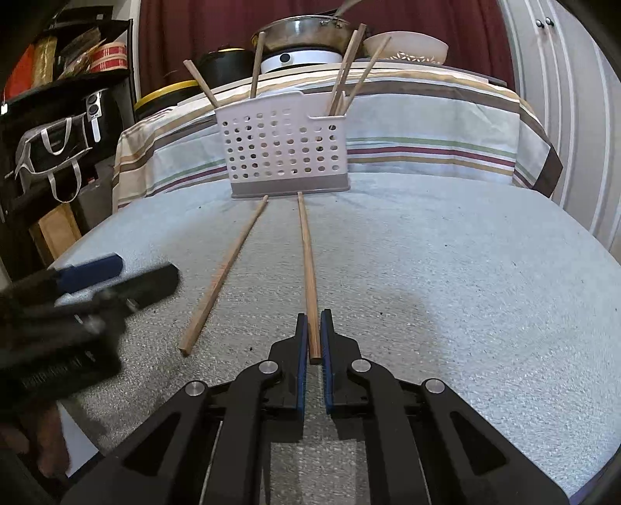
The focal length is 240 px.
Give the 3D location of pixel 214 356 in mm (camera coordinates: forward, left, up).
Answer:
(116, 54, -52)

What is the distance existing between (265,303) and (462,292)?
13.1 cm

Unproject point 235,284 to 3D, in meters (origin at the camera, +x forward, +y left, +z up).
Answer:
(0.168, 0.056, -0.017)

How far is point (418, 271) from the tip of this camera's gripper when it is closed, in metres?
0.086

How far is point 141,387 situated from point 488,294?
0.745ft

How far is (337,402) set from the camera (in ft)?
0.214

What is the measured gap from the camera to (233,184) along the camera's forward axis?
343 millimetres

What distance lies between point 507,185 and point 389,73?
0.324 m

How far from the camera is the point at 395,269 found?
0.539 ft

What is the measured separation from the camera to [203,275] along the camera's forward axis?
0.596ft

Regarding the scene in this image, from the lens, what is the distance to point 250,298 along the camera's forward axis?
0.509 feet

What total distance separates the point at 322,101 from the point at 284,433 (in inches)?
14.87

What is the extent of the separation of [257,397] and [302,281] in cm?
10.5

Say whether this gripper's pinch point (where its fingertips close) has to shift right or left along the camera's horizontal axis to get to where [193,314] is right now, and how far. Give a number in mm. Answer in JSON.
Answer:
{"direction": "left", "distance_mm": 81}

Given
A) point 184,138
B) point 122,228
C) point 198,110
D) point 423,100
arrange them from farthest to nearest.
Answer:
1. point 184,138
2. point 198,110
3. point 423,100
4. point 122,228

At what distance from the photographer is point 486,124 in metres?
0.336

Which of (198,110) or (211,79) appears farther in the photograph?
(211,79)

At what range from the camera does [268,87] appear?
421 mm

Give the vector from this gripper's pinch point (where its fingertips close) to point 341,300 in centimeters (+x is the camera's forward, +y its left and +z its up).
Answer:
(1.7, -1.7, 1.3)

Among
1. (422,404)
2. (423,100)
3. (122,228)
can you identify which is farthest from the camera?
(423,100)

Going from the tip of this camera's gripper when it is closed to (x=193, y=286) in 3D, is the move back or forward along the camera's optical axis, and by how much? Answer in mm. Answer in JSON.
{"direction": "forward", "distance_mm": 42}

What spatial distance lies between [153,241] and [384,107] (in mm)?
476

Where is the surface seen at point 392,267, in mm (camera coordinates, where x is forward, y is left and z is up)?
(166, -58, -4)

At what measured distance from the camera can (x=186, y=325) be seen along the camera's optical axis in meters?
0.137

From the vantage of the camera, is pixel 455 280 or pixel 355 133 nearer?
pixel 455 280

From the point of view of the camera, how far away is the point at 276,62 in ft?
1.536

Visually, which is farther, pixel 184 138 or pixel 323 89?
pixel 184 138
